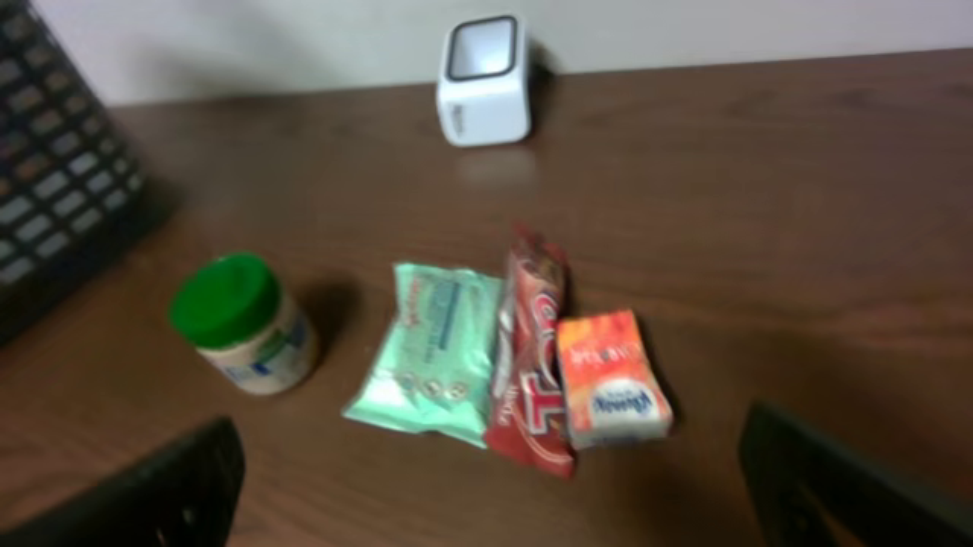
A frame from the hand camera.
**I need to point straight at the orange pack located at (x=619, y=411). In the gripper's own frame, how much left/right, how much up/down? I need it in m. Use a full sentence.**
The in-plane displacement from the gripper axis to the orange pack located at (x=619, y=411) amounts to 0.069 m to the right and 0.098 m down.

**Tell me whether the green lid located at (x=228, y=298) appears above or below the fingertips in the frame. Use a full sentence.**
The green lid located at (x=228, y=298) appears above the fingertips in the frame.

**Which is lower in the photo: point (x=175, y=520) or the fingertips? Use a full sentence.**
In the photo, point (x=175, y=520) appears lower than the fingertips.

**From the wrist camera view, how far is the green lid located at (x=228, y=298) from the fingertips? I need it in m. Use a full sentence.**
The green lid located at (x=228, y=298) lies roughly 0.260 m from the fingertips.

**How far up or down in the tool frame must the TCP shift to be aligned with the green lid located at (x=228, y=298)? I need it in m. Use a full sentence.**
The up/down offset of the green lid located at (x=228, y=298) from the tool axis, in the end effector's frame, is 0.070 m down.

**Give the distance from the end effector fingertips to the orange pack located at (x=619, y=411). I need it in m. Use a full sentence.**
The separation between the fingertips and the orange pack located at (x=619, y=411) measures 0.175 m.

